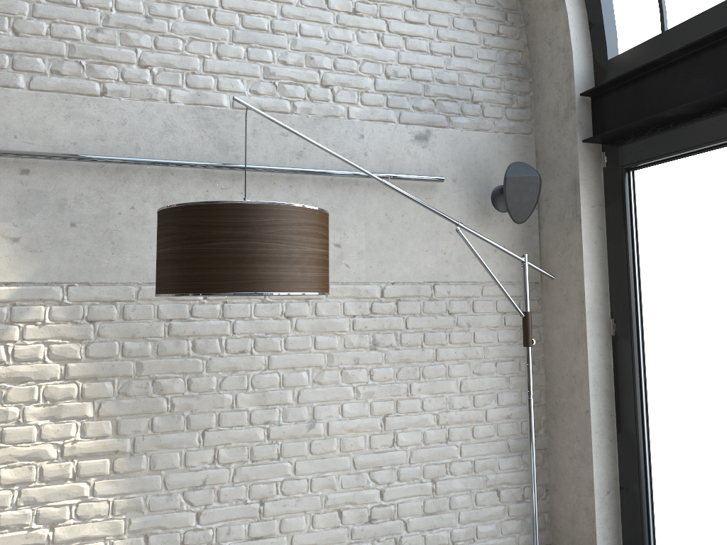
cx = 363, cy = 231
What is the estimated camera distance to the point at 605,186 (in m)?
3.07

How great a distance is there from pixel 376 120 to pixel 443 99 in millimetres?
397

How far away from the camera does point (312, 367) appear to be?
9.34ft

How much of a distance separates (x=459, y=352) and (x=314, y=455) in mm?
854

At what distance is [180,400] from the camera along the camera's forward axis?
2.64 m

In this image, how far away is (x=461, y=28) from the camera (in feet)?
10.8

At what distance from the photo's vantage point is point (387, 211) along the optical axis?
9.98ft

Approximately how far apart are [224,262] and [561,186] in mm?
1979

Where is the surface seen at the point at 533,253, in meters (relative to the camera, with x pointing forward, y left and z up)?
(3.30, -0.89, -0.12)

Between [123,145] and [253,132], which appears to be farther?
[253,132]

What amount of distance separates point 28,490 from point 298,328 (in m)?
1.22

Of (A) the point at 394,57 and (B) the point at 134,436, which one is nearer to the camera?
(B) the point at 134,436

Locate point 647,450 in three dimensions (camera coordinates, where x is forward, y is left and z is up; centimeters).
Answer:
(281, -127, -98)

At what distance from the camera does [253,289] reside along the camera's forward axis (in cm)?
179

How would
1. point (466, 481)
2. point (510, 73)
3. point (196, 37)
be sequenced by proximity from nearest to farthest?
point (196, 37) → point (466, 481) → point (510, 73)

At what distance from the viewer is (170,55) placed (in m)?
2.77

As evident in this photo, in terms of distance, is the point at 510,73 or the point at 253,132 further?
the point at 510,73

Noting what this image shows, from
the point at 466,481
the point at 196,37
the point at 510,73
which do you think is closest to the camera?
the point at 196,37

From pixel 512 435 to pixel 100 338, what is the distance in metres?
2.01

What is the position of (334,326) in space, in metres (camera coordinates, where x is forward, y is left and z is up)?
(2.89, 0.14, -0.44)

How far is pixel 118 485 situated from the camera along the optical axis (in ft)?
8.28

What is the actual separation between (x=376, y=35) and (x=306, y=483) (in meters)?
2.15

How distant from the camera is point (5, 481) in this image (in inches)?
94.1
